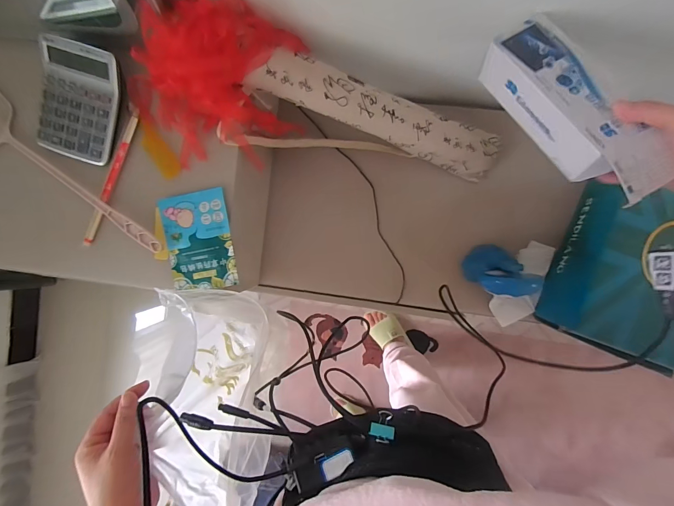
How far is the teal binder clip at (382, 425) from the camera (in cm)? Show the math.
Endpoints: (382, 410), (382, 442)
Physical size ≈ 3.4 cm
Size in the image = 442 - 410 = 32 px
Focal length ≈ 340 px
Depth = focal length · physical size / size in the image = 340 · 3.4 / 32 = 36.1 cm
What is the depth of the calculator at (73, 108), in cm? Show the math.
Endpoints: (80, 42), (77, 160)
Physical size ≈ 18.3 cm
Size in the image = √((80 - 77)² + (160 - 42)²) = 118 px
Depth = focal length · physical size / size in the image = 340 · 18.3 / 118 = 52.7 cm
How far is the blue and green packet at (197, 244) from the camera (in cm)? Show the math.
Endpoints: (196, 191), (196, 288)
Physical size ≈ 15.4 cm
Size in the image = 288 - 191 = 97 px
Depth = focal length · physical size / size in the image = 340 · 15.4 / 97 = 54.0 cm
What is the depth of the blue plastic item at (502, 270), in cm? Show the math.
Endpoints: (469, 251), (538, 293)
Physical size ≈ 14.1 cm
Size in the image = √((538 - 469)² + (293 - 251)²) = 81 px
Depth = focal length · physical size / size in the image = 340 · 14.1 / 81 = 59.2 cm
